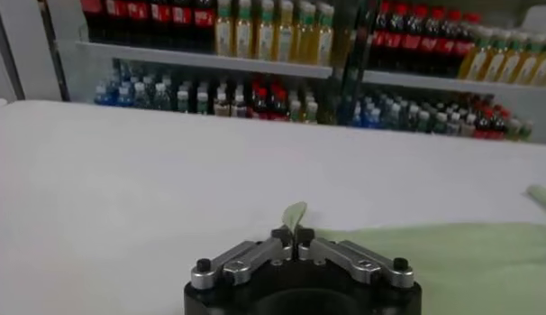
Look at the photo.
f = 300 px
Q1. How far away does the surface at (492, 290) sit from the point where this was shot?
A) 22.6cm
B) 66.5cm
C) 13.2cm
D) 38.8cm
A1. A

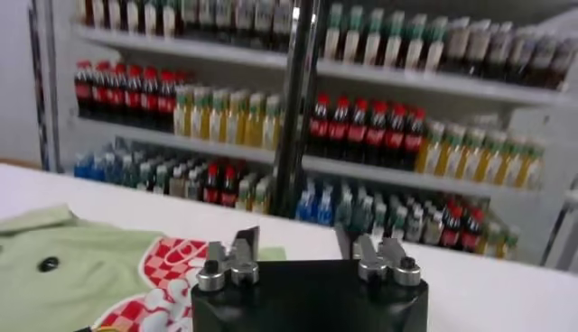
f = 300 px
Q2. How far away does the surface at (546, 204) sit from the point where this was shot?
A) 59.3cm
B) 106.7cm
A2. B

